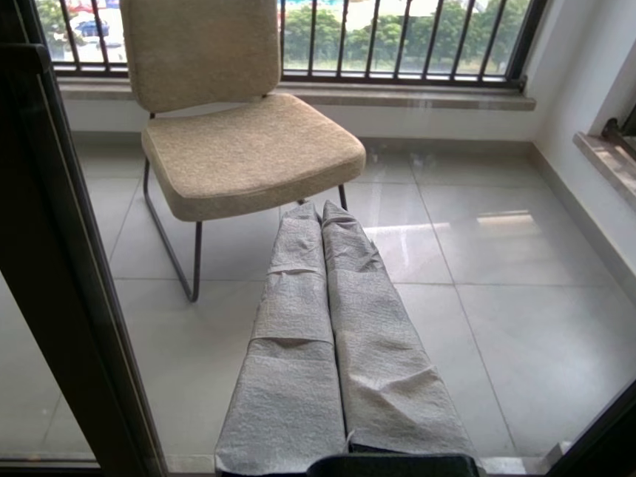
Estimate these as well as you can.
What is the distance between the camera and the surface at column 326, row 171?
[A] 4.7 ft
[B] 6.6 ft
A
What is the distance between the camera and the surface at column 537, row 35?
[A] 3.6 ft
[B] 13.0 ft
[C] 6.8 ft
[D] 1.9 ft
C
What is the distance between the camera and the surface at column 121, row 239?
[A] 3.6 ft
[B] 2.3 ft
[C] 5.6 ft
C
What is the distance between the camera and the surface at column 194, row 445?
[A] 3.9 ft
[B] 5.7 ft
A
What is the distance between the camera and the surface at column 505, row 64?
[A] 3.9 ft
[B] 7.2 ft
B
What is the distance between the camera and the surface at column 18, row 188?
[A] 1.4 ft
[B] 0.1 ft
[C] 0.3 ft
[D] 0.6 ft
A
